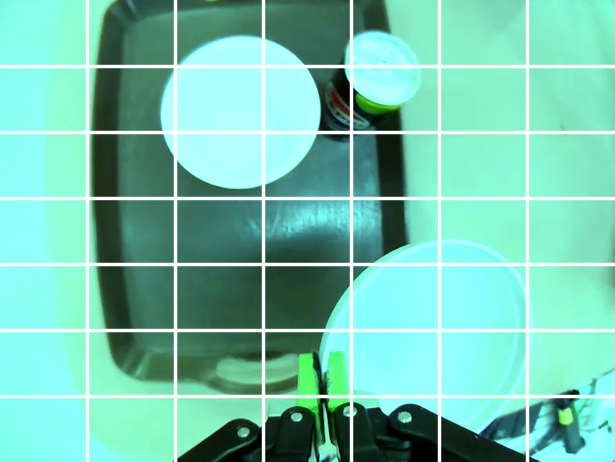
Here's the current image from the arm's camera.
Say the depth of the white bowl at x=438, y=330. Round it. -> Approximately 17cm.
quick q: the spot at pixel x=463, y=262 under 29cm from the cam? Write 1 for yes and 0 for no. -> 1
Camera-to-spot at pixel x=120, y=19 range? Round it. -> Its depth is about 29cm.
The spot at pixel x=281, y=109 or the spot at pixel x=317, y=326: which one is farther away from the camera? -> I'd go with the spot at pixel x=317, y=326.
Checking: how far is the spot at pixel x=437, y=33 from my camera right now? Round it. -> About 33cm.
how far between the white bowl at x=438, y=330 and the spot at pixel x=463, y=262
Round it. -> I get 4cm.
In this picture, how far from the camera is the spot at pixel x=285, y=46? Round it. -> 31cm, roughly.
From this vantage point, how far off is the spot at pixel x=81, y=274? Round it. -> It's about 30cm away.
